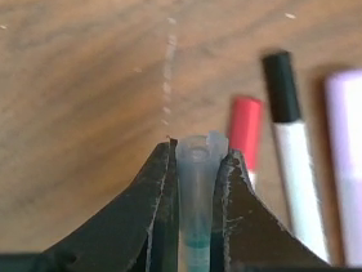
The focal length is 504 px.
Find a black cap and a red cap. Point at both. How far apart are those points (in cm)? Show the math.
Black cap: at (281, 78), depth ≈ 21.5 cm
Red cap: at (246, 123), depth ≈ 21.2 cm
Offset in the image plane ≈ 2.4 cm
Depth offset = 21.5 - 21.2 = 0.3 cm
Straight-line distance = √(offset in the image plane² + depth offset²) = √(2.4² + 0.3²) = 2.4 cm
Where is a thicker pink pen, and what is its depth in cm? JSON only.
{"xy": [361, 161], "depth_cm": 21.6}
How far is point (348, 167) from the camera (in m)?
0.216
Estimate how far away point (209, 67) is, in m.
0.215
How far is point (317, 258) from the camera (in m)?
0.072
